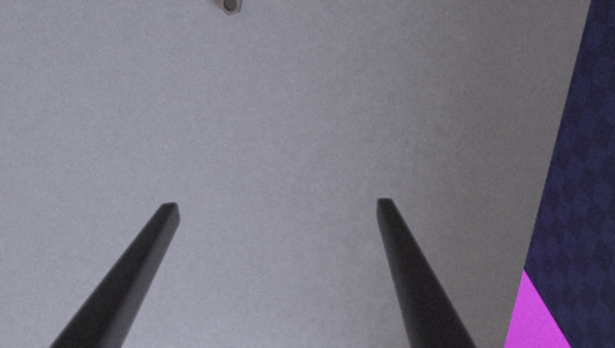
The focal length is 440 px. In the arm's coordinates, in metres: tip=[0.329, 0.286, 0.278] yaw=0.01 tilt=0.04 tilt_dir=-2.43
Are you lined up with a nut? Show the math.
Nut: at (230, 11)
Spot straight below the gripper: (306, 27)
Offset right in the picture ≈ -0.060 m
Offset up in the picture ≈ 0.016 m
Picture right, in the arm's axes = (cos(yaw), sin(yaw)) = (cos(0.01), sin(0.01)) = (1.000, 0.010)
Picture up, in the arm's axes = (-sin(yaw), cos(yaw)) = (-0.010, 1.000)
Move = offset right · picture right + offset up · picture up = -0.060 · (1.000, 0.010) + 0.016 · (-0.010, 1.000) = (-0.060, 0.015) m
Goal = tip + move = (0.329, 0.286) + (-0.060, 0.015) = (0.269, 0.301) m
Length of the move = √((-0.060)² + 0.015²) = 0.062 m
Lined up (within 0.02 m)? 0.062 ≥ 0.02, so no
